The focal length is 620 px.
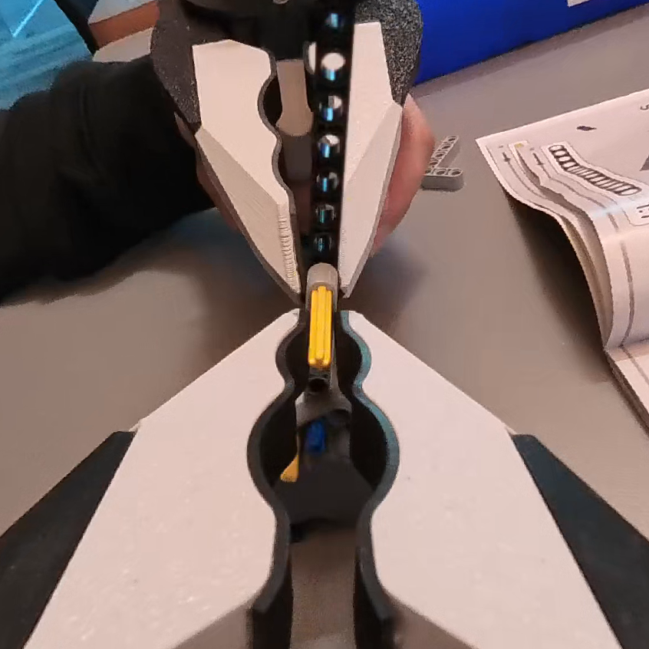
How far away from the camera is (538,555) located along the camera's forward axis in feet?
0.242

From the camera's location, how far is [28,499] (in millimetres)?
242

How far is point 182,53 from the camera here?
8.36 inches

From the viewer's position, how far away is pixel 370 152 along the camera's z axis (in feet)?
0.598

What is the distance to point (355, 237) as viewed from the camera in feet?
0.563

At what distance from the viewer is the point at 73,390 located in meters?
0.286

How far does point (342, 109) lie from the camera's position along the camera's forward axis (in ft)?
0.439

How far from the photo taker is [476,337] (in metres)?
0.240
